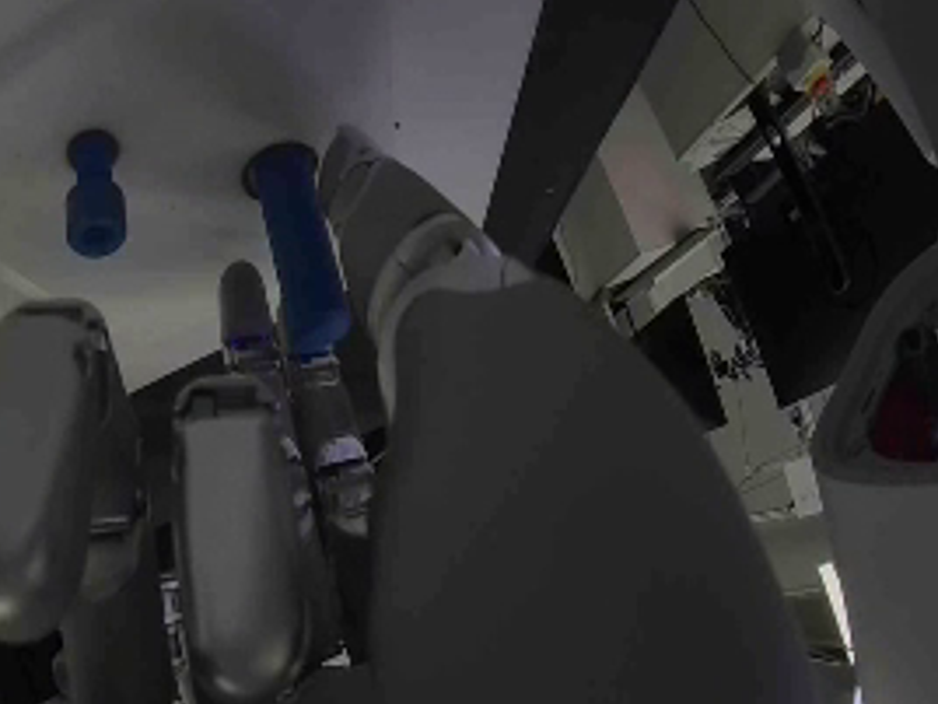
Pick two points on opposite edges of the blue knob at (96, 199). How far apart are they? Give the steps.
Actual size ≈ 2.3 cm
Edges: (96, 131), (96, 257)
Size in the image = 257 − 131 = 126 px
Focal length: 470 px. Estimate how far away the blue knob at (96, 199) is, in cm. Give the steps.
Depth = focal length × actual size / size in the image = 470 × 2.3 / 126 = 8.6 cm
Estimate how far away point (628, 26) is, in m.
0.146
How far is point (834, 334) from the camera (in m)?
0.789
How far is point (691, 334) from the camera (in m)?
1.344
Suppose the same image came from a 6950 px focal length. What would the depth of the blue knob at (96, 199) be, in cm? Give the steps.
Depth = focal length × actual size / size in the image = 6950 × 2.3 / 126 = 126.9 cm
